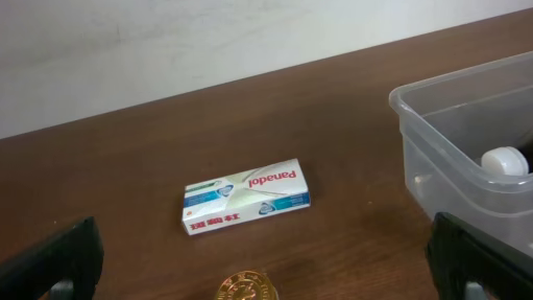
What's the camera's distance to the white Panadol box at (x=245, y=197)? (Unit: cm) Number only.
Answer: 32.6
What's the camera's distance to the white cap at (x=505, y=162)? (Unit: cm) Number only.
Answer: 28.7
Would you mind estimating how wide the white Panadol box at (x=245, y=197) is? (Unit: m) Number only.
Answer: 0.049
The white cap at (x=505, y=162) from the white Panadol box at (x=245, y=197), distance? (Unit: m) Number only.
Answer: 0.231
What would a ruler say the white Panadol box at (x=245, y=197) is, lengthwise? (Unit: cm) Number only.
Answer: 12.2
